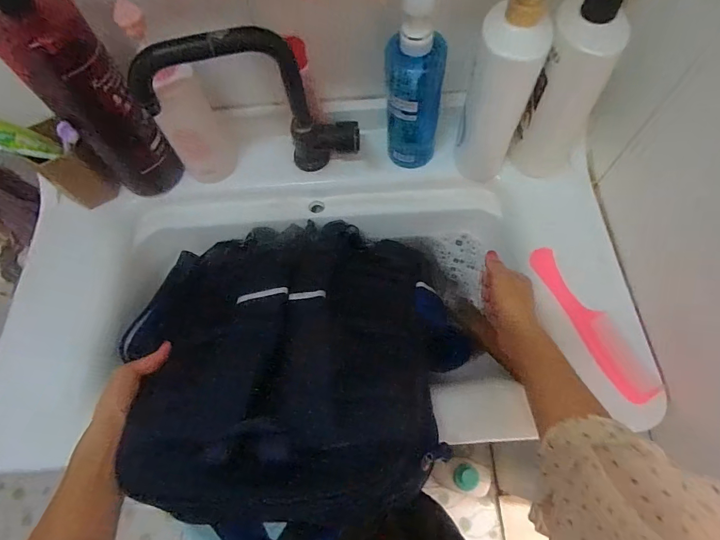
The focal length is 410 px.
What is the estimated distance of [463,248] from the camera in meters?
0.652

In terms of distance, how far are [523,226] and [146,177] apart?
541mm

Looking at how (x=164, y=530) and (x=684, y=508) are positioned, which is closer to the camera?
(x=684, y=508)

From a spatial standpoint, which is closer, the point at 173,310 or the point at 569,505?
the point at 569,505

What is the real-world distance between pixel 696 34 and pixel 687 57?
0.065ft

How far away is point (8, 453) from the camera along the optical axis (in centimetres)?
52.9

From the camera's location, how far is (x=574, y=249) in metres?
0.553

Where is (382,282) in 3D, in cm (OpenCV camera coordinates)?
(3.3, 1.7, 57.6)

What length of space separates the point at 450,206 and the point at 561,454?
397 millimetres

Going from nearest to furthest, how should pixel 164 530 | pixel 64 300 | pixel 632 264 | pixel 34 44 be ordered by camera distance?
pixel 34 44
pixel 632 264
pixel 64 300
pixel 164 530

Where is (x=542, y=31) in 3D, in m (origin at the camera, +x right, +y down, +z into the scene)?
(0.184, -0.240, 0.415)

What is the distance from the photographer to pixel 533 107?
0.515 meters

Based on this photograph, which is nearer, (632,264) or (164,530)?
(632,264)

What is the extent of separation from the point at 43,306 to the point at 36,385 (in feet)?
0.344

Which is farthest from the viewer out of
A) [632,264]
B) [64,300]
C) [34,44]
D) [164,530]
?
[164,530]

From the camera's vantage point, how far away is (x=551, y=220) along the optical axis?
1.868 ft

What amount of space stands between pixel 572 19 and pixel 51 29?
0.525m

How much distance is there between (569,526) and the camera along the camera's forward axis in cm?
25.7

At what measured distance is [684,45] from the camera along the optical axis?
42.0cm

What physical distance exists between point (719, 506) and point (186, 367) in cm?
46.7

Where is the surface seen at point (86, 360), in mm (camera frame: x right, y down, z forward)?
(-395, 130, 601)

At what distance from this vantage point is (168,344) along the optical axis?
48.2cm

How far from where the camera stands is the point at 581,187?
1.865 ft
